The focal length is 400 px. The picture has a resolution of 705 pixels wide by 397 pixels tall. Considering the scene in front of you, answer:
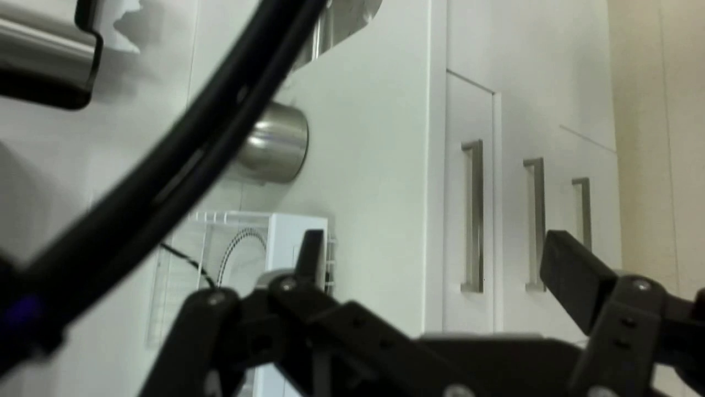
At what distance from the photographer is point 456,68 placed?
658mm

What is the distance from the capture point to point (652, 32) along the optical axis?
107.0 cm

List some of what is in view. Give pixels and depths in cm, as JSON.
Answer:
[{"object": "bar handle", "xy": [477, 217], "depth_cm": 62.8}]

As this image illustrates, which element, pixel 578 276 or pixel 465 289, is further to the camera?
pixel 465 289

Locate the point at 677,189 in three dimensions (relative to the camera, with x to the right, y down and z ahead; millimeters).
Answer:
(787, -27, 989)

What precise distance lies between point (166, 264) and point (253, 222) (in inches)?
8.98

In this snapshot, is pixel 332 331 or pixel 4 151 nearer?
pixel 332 331

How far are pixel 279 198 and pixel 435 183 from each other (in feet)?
1.401

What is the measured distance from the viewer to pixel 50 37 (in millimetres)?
764

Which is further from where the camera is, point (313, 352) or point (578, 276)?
point (578, 276)

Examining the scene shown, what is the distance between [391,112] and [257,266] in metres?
0.499

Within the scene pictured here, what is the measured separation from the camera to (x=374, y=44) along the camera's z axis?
2.282 ft

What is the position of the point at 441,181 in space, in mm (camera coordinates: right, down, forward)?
(122, -27, 577)

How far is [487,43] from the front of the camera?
726 millimetres

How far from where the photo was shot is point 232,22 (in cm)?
110.8

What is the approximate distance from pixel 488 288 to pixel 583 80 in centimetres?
62.4

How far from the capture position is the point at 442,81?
0.597m

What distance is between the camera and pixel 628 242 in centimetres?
105.5
